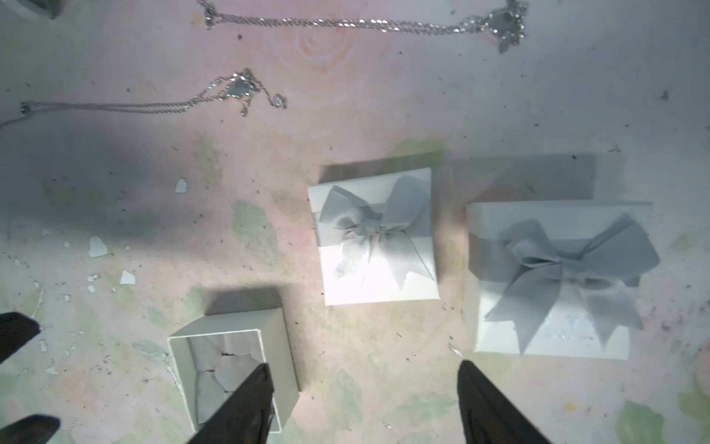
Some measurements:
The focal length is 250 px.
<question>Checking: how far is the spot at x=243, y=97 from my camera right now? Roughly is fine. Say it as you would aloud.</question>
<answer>one hundred seventy-seven millimetres</answer>
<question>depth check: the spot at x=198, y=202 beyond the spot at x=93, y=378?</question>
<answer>no</answer>
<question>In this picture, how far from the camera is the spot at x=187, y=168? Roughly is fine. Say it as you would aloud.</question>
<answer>one hundred ninety-one millimetres</answer>
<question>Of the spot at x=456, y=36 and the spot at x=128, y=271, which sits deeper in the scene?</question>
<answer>the spot at x=128, y=271</answer>
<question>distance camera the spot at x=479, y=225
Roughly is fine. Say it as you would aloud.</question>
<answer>one hundred forty millimetres</answer>
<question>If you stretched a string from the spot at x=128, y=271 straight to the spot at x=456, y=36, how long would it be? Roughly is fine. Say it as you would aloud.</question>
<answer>two hundred ninety-nine millimetres</answer>
